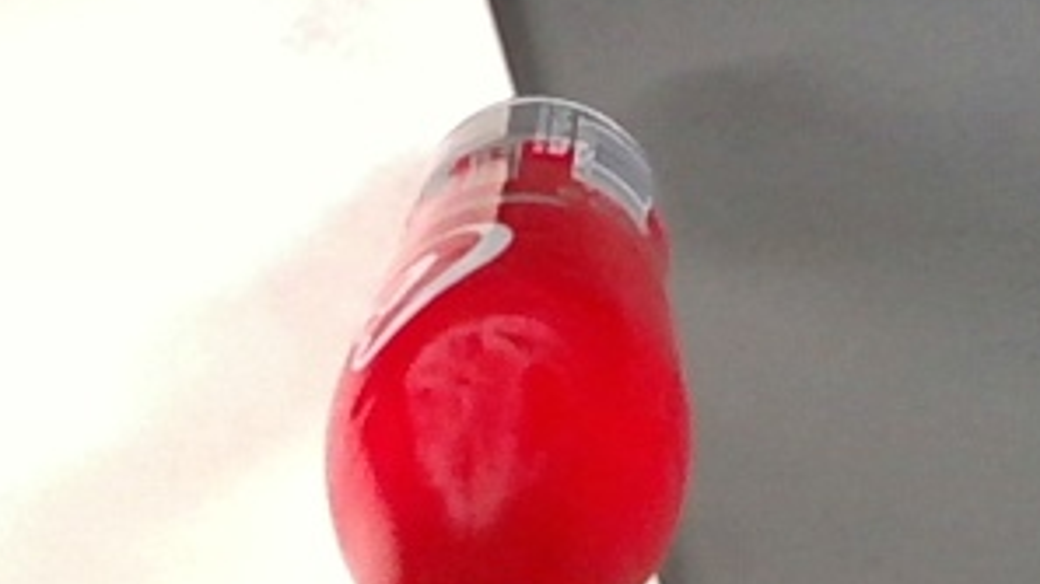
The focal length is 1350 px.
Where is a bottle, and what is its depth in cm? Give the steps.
Location: (498, 417)
Edge pixels: (332, 500), (658, 565)
Size in pixels = √((658 − 332)² + (565 − 500)²) = 332 px
Physical size ≈ 4.0 cm
Depth = focal length × physical size / size in pixels = 1350 × 4.0 / 332 = 16.3 cm
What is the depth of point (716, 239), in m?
0.37
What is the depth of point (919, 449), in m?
0.38
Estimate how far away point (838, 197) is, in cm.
36.2
